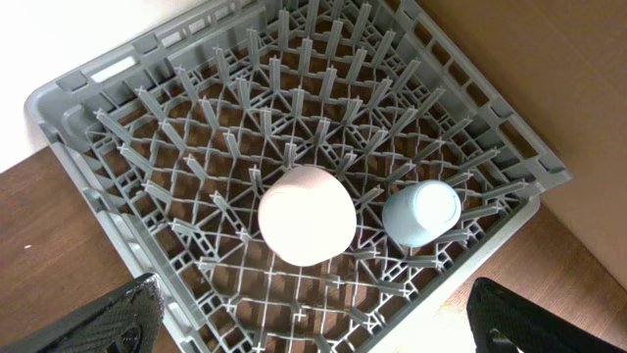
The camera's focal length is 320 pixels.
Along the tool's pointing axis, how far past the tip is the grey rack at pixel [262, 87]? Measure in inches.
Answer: 16.8 inches
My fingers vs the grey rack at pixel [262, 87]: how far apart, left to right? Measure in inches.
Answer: 3.1 inches left
